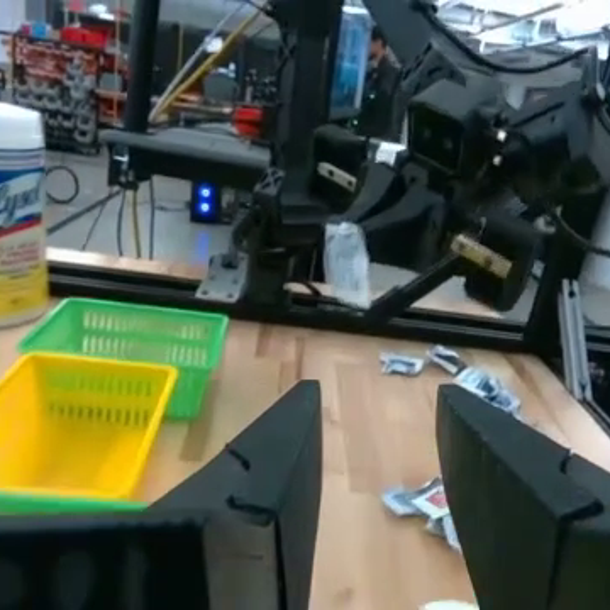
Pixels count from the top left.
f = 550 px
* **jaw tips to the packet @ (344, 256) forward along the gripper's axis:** 0.232 metres
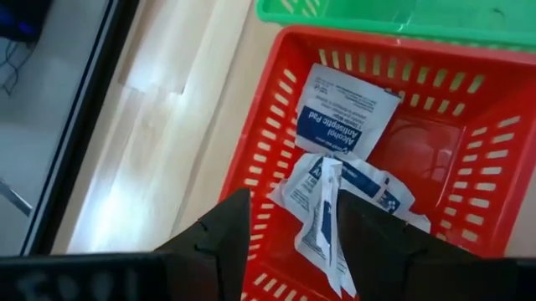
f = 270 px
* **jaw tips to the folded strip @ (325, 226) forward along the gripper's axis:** 0.023 metres
